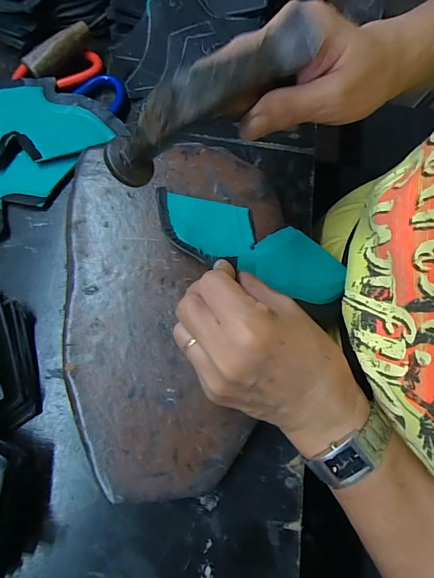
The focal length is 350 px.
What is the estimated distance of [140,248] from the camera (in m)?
0.273

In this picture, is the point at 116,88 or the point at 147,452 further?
the point at 116,88

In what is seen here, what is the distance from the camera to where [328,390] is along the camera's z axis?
0.203 m

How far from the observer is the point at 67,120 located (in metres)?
0.308

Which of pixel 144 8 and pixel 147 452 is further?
pixel 144 8

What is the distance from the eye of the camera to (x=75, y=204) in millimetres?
283

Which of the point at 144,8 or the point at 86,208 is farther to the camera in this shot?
the point at 144,8

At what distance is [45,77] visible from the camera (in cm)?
32.7

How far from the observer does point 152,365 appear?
246mm

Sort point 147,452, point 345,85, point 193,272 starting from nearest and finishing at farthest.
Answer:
point 345,85, point 147,452, point 193,272

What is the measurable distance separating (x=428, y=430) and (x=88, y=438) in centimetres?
20.0

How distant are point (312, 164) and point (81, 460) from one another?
0.306 m

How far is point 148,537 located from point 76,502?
54 mm

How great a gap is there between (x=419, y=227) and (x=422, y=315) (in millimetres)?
51

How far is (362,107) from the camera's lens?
216 millimetres

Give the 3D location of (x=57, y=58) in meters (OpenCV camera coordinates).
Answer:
(-0.150, -0.216, 0.327)

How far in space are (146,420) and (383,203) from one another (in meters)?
0.216

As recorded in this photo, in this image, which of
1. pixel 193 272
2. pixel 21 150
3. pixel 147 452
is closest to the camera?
pixel 147 452

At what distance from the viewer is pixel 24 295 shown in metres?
0.278

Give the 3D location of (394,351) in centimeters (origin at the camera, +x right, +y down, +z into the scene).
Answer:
(10.4, 3.6, 20.4)

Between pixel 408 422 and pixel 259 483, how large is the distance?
0.114 metres

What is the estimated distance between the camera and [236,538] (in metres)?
0.234

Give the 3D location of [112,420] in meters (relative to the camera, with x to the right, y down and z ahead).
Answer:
(-0.070, 0.088, 0.234)
